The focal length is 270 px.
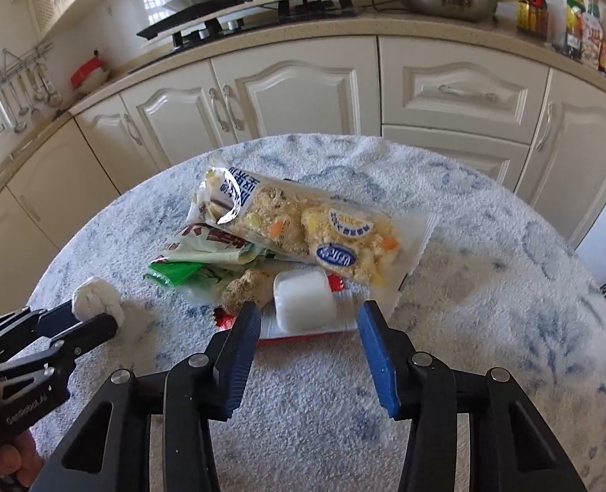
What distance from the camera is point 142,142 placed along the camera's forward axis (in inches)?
31.74

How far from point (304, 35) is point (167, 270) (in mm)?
541

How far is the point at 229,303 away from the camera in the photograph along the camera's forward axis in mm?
140

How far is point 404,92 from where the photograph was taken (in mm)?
492

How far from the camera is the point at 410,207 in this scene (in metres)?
0.179

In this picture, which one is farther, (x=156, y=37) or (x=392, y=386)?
(x=156, y=37)

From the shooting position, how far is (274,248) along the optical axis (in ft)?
0.466

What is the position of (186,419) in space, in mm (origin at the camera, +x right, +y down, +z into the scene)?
(-29, 43, 54)

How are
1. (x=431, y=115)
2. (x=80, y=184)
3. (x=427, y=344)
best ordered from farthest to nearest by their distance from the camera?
(x=80, y=184) → (x=431, y=115) → (x=427, y=344)

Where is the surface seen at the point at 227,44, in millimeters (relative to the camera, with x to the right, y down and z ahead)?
(-176, -459, 485)

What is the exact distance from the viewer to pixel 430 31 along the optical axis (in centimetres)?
36.0

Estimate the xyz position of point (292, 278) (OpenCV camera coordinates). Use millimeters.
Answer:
(-5, 15, 128)

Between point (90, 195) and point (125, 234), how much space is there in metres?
1.089

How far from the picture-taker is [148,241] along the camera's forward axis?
210 mm

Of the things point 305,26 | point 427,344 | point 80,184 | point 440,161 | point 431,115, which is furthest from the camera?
point 80,184

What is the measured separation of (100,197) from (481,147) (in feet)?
4.764

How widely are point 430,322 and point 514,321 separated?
0.053 meters

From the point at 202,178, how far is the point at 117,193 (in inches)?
46.35

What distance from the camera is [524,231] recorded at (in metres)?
0.147

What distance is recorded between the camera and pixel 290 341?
138mm

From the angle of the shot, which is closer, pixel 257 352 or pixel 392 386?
pixel 392 386

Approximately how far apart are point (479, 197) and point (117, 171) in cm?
128.4

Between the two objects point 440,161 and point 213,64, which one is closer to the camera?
point 440,161
